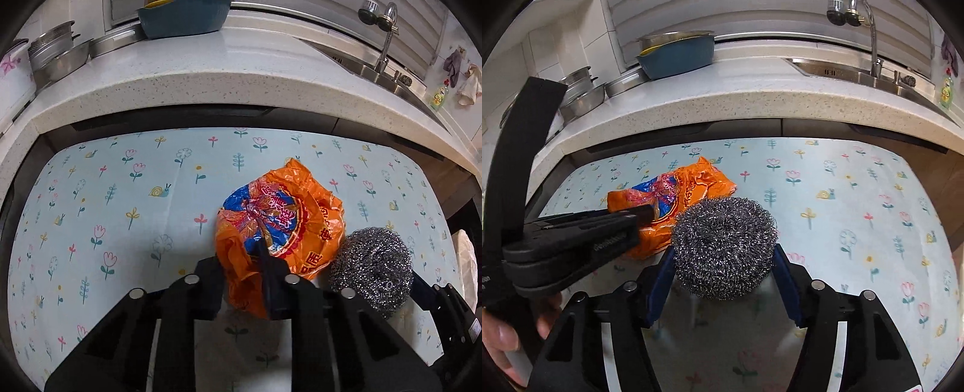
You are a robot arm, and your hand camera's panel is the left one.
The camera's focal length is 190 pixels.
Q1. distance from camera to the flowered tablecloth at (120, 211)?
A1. 0.142 m

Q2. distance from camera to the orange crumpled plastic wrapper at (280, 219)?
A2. 0.112 m

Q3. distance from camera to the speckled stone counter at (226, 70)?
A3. 0.160 m

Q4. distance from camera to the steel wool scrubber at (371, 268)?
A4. 0.087 m

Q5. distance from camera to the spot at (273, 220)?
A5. 0.112 m

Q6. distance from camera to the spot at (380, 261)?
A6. 0.089 m

